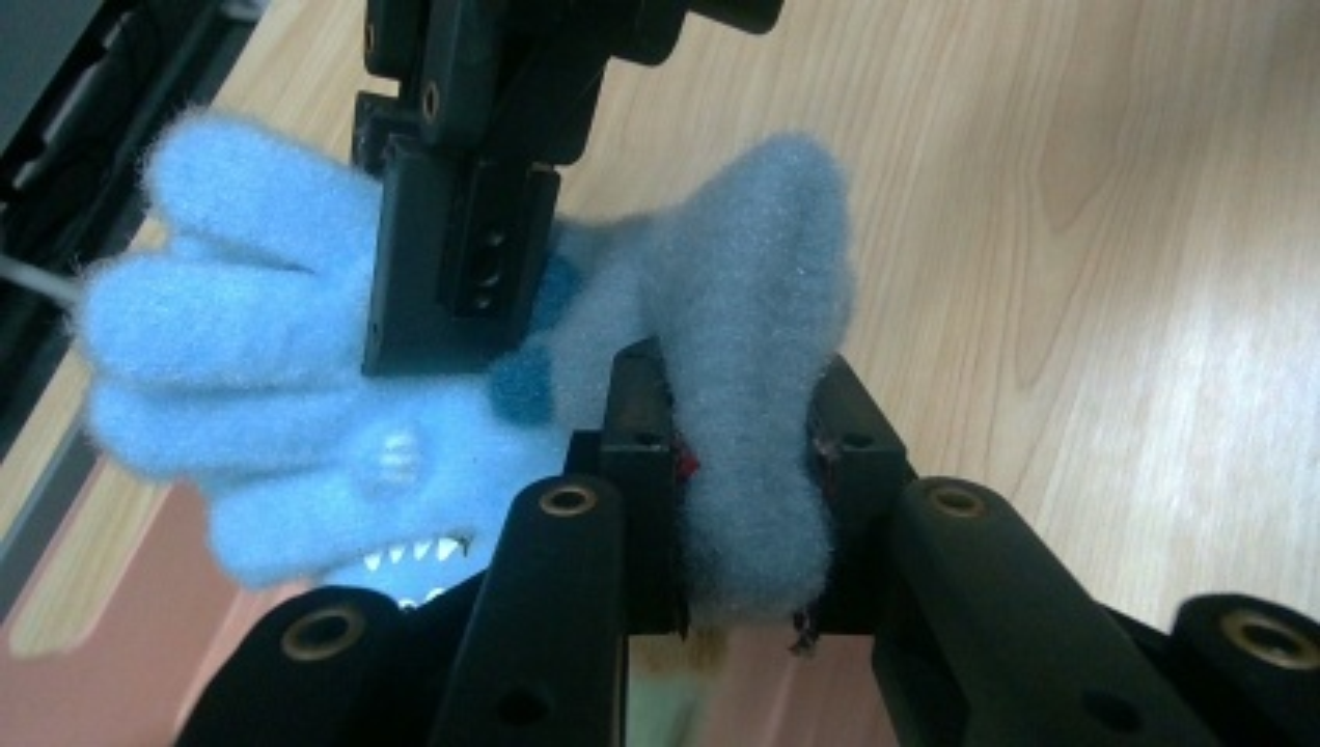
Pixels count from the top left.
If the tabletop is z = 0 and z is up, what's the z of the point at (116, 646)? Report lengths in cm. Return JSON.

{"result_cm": 4.2}

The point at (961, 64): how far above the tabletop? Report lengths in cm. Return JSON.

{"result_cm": 0.0}

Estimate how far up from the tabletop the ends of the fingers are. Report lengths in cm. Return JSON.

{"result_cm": 12.6}

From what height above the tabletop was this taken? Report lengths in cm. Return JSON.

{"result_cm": 23.2}

